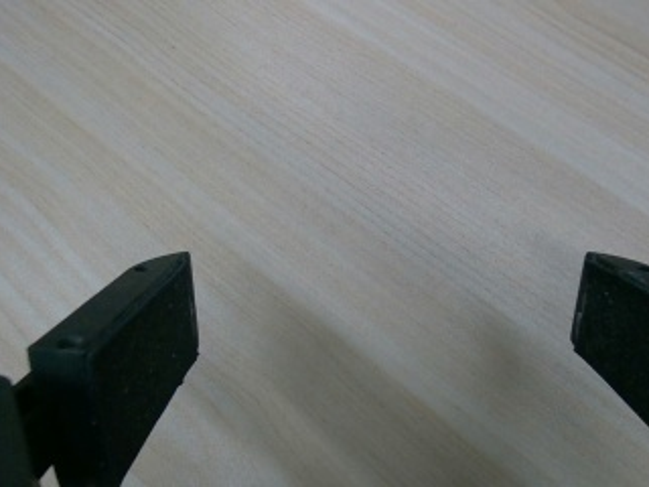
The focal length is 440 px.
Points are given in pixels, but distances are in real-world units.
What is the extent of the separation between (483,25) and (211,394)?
14.5 centimetres

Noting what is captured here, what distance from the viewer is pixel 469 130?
0.136 m

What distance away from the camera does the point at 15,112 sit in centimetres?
15.6

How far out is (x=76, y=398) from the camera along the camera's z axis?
6.2 centimetres

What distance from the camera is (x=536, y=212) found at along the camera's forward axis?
0.416 ft

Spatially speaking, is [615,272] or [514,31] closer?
[615,272]

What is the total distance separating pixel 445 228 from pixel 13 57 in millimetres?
163

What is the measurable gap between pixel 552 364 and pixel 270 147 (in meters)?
0.104

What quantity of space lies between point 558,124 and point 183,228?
121 mm

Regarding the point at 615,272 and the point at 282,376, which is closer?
the point at 615,272

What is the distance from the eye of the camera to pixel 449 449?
0.369 feet

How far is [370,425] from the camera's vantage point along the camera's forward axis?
0.116 m

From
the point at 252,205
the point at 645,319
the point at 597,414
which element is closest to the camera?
the point at 645,319

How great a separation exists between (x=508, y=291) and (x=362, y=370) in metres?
0.047

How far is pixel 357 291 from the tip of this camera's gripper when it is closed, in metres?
0.016

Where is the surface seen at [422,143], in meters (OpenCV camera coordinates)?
(0.031, -0.031, 0.136)

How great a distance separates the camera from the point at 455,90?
140mm

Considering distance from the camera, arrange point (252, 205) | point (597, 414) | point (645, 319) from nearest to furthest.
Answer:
point (645, 319) → point (597, 414) → point (252, 205)

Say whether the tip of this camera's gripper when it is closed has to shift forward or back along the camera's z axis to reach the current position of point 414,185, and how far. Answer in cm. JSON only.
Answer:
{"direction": "forward", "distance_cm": 2.1}

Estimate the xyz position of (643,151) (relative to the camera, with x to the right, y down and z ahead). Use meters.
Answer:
(0.097, -0.028, 0.128)

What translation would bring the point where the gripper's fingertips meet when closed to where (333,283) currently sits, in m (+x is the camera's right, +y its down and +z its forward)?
(-0.012, 0.003, 0.016)

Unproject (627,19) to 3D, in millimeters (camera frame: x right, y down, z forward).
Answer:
(101, -75, 141)

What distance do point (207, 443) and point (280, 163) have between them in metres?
0.084

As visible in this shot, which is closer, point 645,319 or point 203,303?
point 645,319

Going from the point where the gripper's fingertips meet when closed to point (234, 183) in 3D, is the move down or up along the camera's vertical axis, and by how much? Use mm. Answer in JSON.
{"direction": "up", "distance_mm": 27}

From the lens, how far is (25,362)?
0.131m

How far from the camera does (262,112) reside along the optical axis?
0.477 ft
